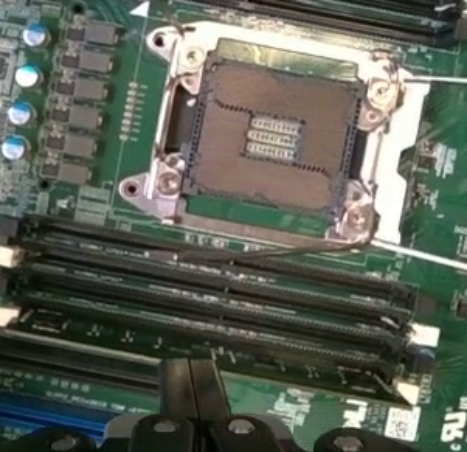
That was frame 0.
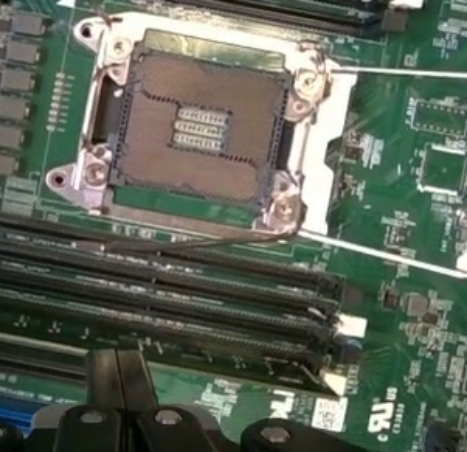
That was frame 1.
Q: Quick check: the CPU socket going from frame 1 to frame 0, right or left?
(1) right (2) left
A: (1) right
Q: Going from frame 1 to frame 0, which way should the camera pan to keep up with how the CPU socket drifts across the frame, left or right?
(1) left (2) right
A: (2) right
